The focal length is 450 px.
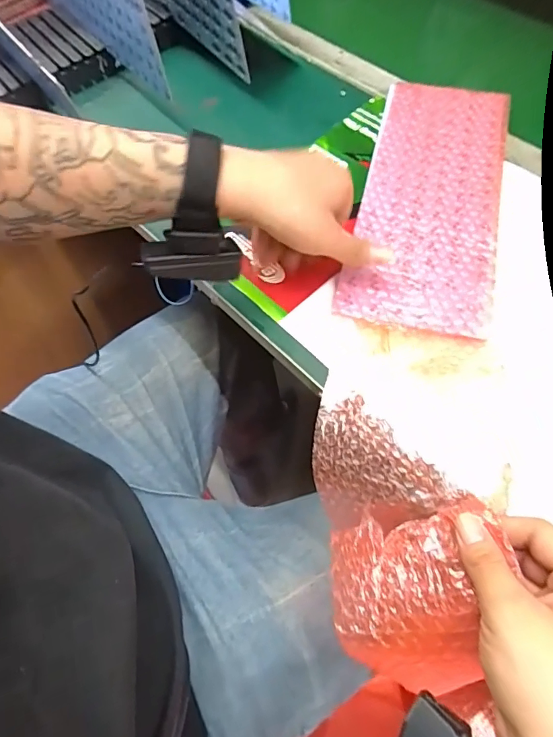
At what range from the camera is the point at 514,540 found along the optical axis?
25.7 centimetres

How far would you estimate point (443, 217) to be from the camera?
41.0 centimetres

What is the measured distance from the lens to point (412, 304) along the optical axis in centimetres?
36.5

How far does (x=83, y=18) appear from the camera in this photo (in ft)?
1.710

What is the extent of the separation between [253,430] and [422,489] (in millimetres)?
496

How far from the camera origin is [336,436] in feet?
1.094

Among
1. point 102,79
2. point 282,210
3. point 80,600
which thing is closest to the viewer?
point 80,600

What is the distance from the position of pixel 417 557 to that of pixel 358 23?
3.965 feet

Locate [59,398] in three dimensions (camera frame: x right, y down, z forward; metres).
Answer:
(-0.244, 0.034, 0.502)

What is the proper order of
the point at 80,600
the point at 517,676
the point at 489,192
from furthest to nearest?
the point at 489,192 > the point at 80,600 > the point at 517,676

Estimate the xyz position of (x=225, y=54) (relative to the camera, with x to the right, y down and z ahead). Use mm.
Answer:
(-58, -357, 507)

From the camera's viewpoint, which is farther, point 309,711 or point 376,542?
point 309,711

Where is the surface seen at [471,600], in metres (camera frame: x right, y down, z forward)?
(0.112, 0.133, 0.256)

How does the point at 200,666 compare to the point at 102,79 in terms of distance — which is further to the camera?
the point at 102,79

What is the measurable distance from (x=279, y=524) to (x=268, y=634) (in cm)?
12.5

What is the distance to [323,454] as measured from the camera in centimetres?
33.6

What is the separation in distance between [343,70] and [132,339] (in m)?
0.418

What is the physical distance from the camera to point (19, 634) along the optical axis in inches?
8.31

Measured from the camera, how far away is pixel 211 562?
397mm

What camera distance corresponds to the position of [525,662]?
0.202 meters

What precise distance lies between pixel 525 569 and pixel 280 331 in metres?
0.236

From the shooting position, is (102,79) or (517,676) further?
(102,79)

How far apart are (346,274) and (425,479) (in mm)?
184
